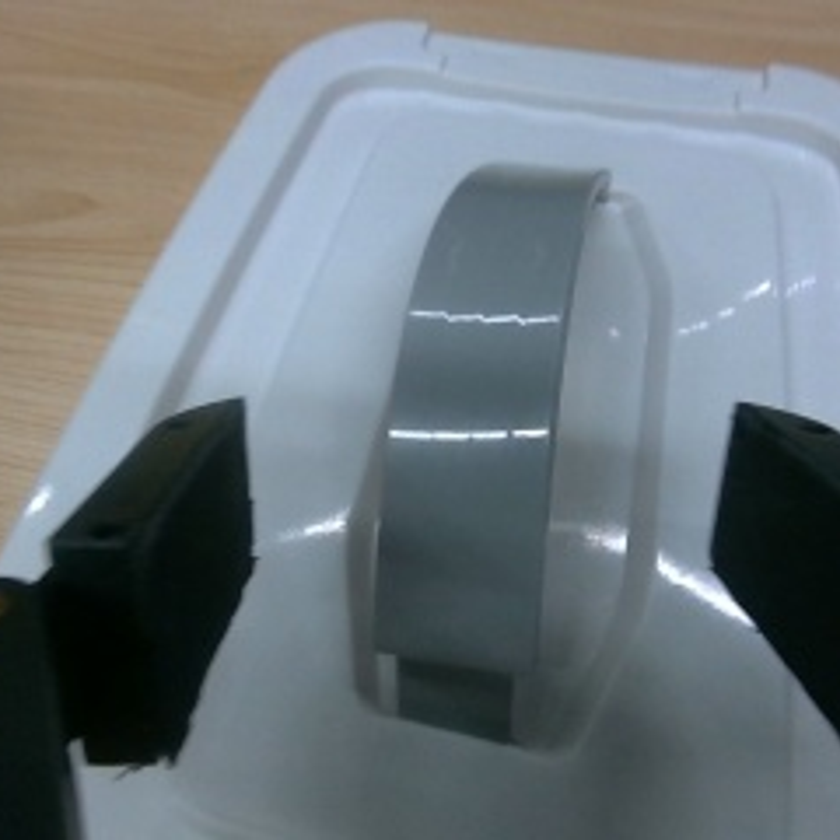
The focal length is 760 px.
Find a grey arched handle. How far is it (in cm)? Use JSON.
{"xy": [477, 372], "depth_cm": 11.3}
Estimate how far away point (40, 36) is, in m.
0.236
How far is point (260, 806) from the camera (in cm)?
12.1
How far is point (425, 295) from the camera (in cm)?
11.9
